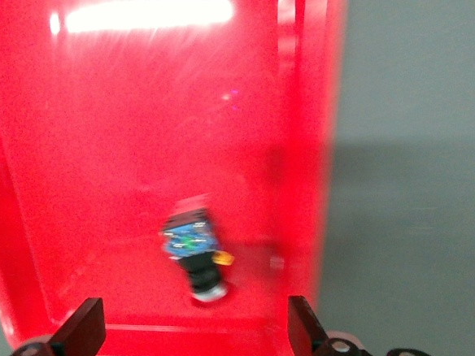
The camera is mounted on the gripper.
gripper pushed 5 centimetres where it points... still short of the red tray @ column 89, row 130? yes
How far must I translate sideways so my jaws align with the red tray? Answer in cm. 8.5 centimetres to the left
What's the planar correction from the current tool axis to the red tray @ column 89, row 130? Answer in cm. 8.5 centimetres to the left, 10.7 centimetres up
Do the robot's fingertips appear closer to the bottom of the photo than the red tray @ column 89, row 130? yes
